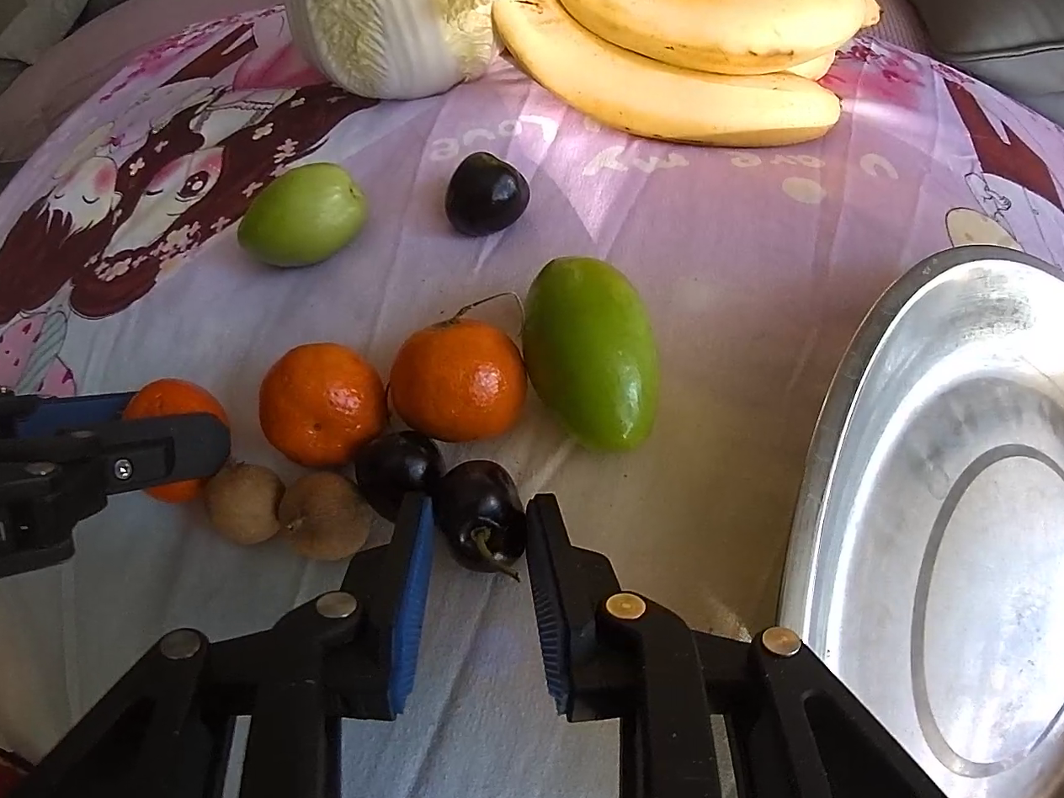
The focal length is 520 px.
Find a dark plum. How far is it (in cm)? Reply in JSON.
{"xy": [481, 517], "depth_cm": 11.6}
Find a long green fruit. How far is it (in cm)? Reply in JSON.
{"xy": [591, 359], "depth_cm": 12.5}
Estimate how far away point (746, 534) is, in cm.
11.8
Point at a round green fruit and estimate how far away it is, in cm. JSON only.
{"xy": [302, 214], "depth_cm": 17.7}
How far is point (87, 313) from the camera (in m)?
0.218
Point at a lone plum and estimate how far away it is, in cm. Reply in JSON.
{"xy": [487, 193], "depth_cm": 17.2}
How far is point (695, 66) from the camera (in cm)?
17.5
